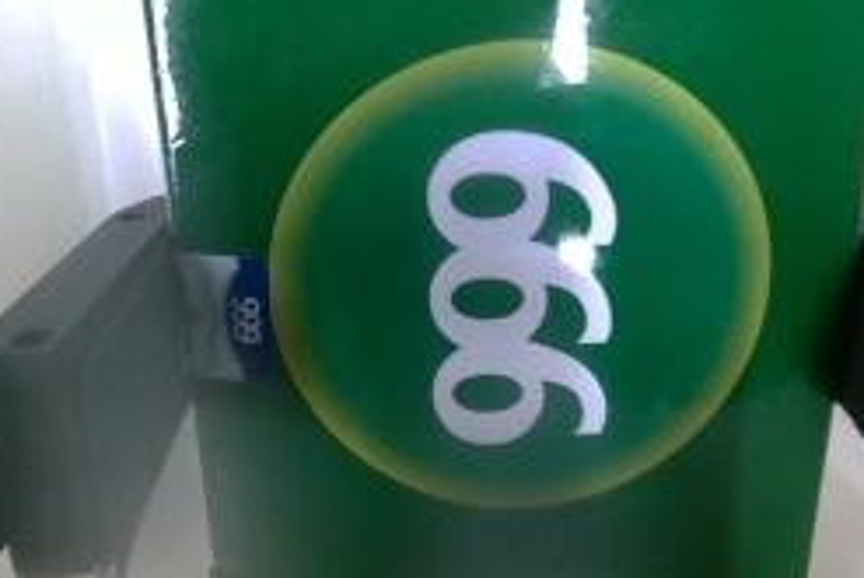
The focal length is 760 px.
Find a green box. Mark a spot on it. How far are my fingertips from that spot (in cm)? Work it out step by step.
Where the fingertips would meet: at (496, 229), depth ~ 11.2 cm
Green box: at (515, 85), depth ~ 7.5 cm
Ahead = object depth - fingertip depth = 7.5 - 11.2 = -3.7 cm
Right of the fingertips ~ -0.1 cm
Down from the fingertips ~ -1.6 cm
Straight-line distance = sqrt(ahead**2 + right**2 + down**2) = sqrt((-3.7)**2 + (-0.1)**2 + (-1.6)**2) = 4.0 cm
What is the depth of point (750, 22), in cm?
7.3
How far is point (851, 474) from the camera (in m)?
0.183
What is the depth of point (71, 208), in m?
0.167
